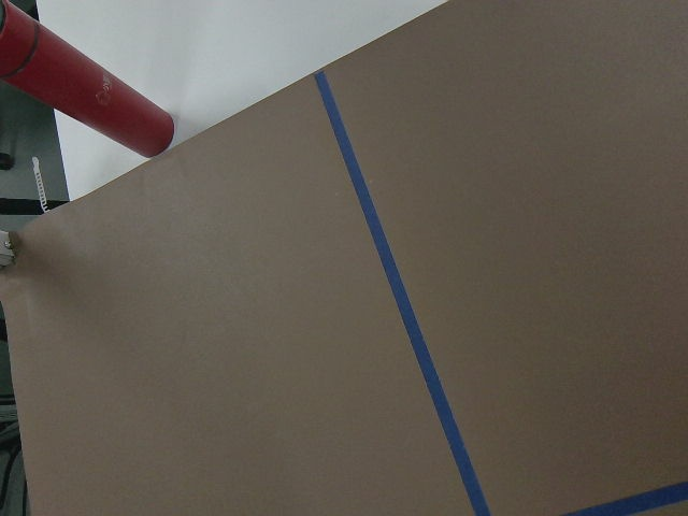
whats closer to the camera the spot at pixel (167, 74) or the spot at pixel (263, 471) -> the spot at pixel (263, 471)
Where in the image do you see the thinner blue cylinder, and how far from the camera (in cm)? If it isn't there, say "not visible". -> not visible
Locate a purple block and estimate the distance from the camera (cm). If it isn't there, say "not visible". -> not visible
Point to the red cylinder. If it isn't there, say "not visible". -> (87, 90)
